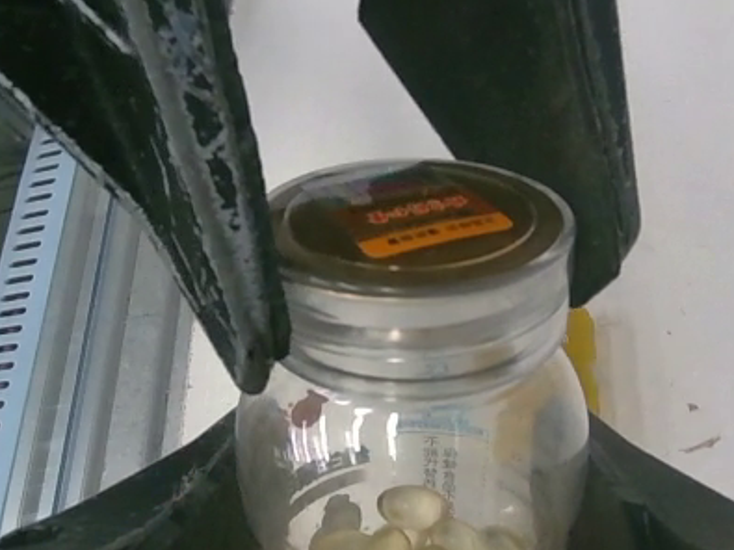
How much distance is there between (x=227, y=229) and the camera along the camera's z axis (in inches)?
2.85

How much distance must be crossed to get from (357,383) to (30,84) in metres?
0.059

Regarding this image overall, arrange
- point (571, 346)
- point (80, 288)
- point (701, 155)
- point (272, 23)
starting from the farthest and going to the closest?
point (272, 23) → point (80, 288) → point (701, 155) → point (571, 346)

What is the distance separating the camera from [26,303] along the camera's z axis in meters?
0.412

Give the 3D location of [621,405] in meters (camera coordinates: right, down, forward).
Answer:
(0.109, 0.056, 0.300)

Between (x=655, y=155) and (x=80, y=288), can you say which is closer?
(x=655, y=155)

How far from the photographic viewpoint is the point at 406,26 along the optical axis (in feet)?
0.358

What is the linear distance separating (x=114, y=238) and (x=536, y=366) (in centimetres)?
37.0

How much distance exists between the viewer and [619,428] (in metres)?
0.295

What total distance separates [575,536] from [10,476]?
1.090 ft

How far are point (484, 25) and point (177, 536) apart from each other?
0.073 m

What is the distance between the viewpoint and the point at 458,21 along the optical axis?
0.099 metres

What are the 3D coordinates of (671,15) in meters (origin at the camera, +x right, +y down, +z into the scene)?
(0.170, -0.144, 0.397)

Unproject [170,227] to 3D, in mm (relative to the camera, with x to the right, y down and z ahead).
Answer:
(-23, -5, 87)

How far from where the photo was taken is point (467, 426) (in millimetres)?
89

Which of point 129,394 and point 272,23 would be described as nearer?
point 129,394

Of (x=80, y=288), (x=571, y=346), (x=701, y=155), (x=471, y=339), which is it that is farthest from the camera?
(x=80, y=288)

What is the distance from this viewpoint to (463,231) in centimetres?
8.7

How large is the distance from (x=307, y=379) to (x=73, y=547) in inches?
1.24

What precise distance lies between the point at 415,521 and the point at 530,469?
1.7 centimetres

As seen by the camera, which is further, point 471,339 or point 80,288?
point 80,288

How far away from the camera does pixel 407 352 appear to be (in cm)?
8.3

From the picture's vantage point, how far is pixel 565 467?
0.097m
